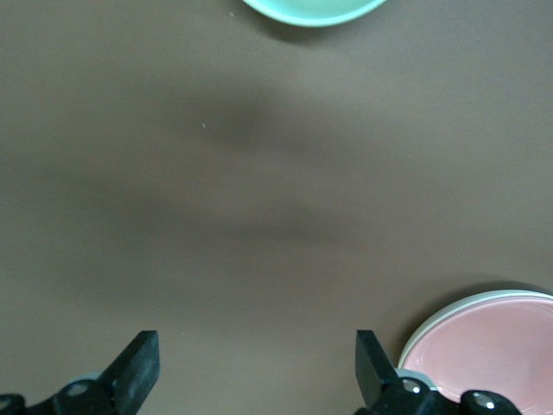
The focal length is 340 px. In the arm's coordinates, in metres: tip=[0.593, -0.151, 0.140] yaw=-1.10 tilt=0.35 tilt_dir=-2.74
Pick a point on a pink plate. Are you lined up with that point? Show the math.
Pink plate: at (497, 346)
Where the gripper would land: (270, 210)
Offset right in the picture ≈ 0.231 m
Offset up in the picture ≈ -0.151 m
Picture right, in the arm's axes = (cos(yaw), sin(yaw)) = (cos(-1.10), sin(-1.10)) = (0.454, -0.891)
Picture up, in the arm's axes = (-sin(yaw), cos(yaw)) = (0.891, 0.454)
Move = offset right * picture right + offset up * picture up = 0.231 * (0.454, -0.891) + (-0.151) * (0.891, 0.454) = (-0.030, -0.274) m
Target = tip + move = (0.593, -0.151) + (-0.030, -0.274) = (0.563, -0.425) m
Distance to move = sqrt((-0.030)^2 + (-0.274)^2) = 0.276 m
Lined up (within 0.02 m)? 0.276 >= 0.02, so no
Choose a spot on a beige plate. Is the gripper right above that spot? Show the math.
Beige plate: at (429, 323)
Where the gripper would land: (270, 210)
Offset right in the picture ≈ 0.148 m
Offset up in the picture ≈ -0.108 m
Picture right, in the arm's axes = (cos(yaw), sin(yaw)) = (cos(-1.10), sin(-1.10)) = (0.454, -0.891)
Picture up, in the arm's axes = (-sin(yaw), cos(yaw)) = (0.891, 0.454)
Move = offset right * picture right + offset up * picture up = 0.148 * (0.454, -0.891) + (-0.108) * (0.891, 0.454) = (-0.029, -0.181) m
Target = tip + move = (0.593, -0.151) + (-0.029, -0.181) = (0.564, -0.332) m
Distance to move = sqrt((-0.029)^2 + (-0.181)^2) = 0.183 m
Lined up (within 0.02 m)? 0.183 >= 0.02, so no
